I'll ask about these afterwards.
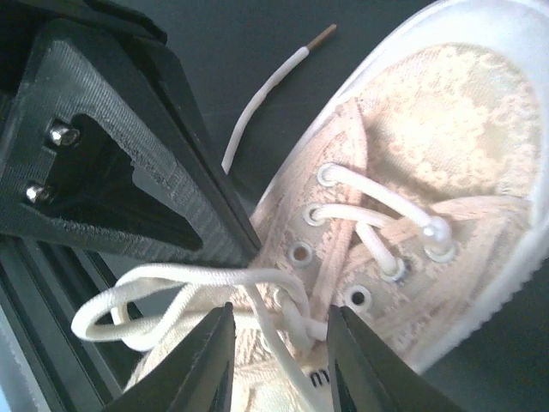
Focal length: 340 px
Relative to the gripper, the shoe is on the right.
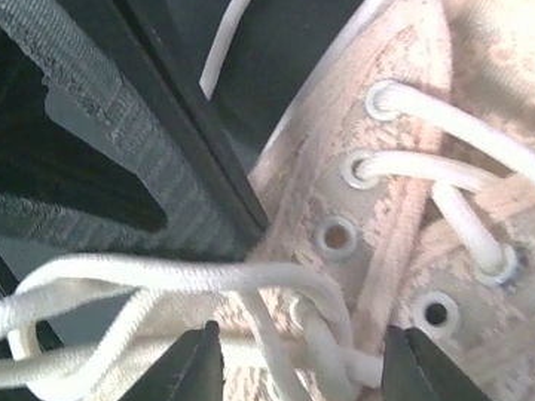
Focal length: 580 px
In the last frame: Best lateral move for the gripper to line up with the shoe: right.
